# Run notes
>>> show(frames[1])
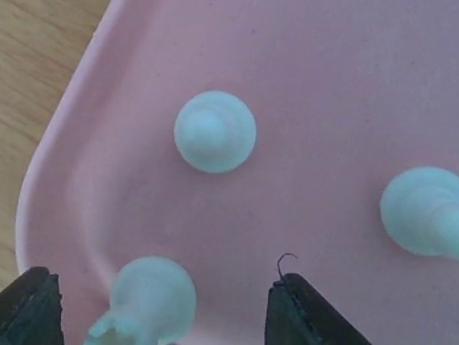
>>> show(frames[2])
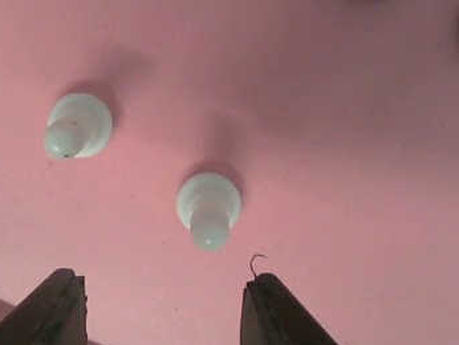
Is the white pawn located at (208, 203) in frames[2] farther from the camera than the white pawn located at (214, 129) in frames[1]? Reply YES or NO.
YES
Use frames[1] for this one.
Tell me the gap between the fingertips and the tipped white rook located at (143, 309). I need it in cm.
0.5cm
